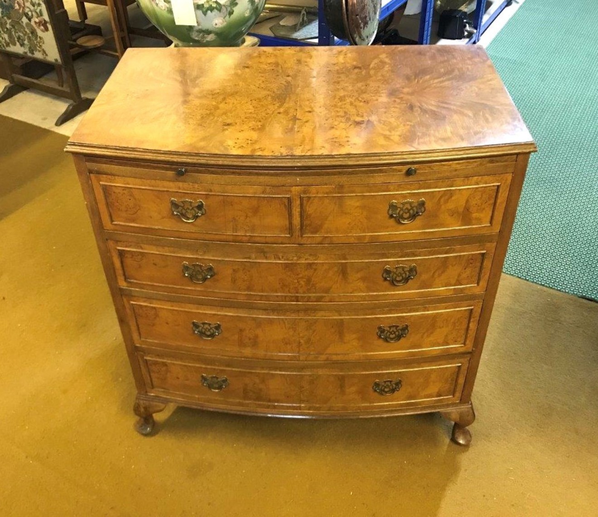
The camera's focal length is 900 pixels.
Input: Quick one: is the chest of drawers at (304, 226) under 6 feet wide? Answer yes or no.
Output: Yes
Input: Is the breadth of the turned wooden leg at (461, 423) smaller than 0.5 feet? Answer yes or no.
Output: Yes
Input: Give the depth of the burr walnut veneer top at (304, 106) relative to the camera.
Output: 5 feet
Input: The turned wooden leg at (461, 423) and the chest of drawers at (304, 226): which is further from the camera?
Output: The turned wooden leg
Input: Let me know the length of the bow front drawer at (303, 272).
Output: 2 feet
